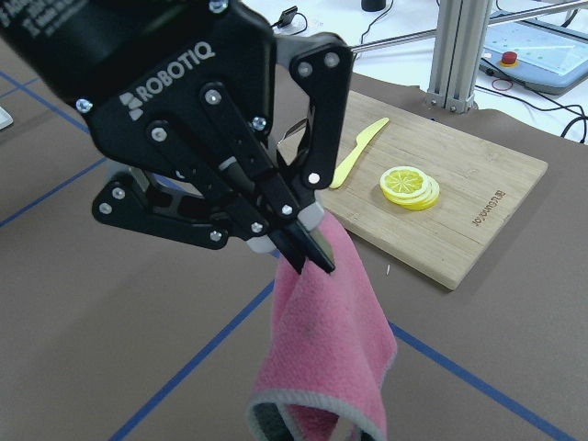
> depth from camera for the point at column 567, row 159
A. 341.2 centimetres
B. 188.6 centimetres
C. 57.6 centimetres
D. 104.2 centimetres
C.
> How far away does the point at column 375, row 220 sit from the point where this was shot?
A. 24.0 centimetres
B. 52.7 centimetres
B.
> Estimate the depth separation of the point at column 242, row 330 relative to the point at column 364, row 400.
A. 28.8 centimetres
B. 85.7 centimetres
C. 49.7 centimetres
A.
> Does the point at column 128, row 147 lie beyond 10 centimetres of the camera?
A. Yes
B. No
A.
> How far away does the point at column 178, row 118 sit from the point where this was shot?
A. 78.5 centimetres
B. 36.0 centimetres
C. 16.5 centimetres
C.
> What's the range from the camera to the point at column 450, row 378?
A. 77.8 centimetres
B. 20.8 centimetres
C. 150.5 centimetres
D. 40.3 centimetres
D.
